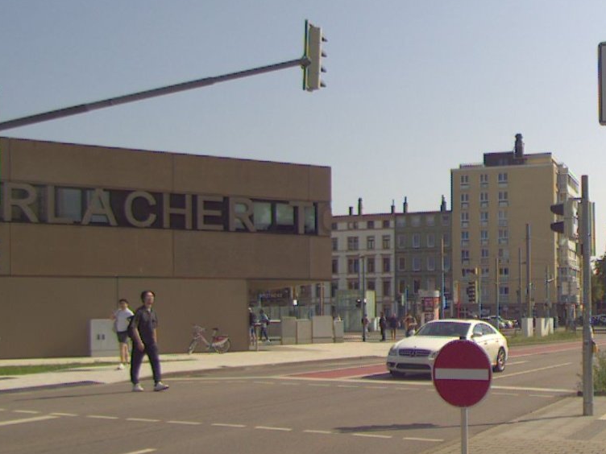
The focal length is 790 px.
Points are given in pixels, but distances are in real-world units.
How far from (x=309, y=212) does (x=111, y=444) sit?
85.1 ft

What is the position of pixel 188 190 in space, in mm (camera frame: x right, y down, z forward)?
(-4336, -1308, 33303)

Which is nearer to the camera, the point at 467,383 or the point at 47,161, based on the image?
the point at 467,383

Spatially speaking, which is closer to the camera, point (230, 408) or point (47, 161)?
point (230, 408)

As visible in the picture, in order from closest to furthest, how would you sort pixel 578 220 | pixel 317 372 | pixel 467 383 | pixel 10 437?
pixel 467 383 → pixel 10 437 → pixel 578 220 → pixel 317 372

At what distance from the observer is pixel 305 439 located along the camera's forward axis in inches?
362

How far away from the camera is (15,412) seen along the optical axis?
12.2 meters

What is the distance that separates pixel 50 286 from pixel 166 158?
6.18 m

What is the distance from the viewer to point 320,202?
34.6 metres

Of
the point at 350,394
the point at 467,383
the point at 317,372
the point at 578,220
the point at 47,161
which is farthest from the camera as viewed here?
the point at 47,161

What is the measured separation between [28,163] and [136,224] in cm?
406

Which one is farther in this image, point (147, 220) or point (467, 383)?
point (147, 220)

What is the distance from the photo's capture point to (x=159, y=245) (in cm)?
3235

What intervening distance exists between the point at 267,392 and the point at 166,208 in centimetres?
1929

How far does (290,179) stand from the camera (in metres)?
34.2

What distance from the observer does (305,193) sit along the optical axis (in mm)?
34495

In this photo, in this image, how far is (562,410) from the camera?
10.9m

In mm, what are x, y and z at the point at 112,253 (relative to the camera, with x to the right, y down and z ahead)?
(-6850, 1059, 31756)

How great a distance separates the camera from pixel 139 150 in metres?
32.5

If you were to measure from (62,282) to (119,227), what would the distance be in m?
2.78

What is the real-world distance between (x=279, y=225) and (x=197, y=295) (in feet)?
14.3

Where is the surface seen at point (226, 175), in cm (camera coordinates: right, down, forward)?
(-286, -194, 3345)

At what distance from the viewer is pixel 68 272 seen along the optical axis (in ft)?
103
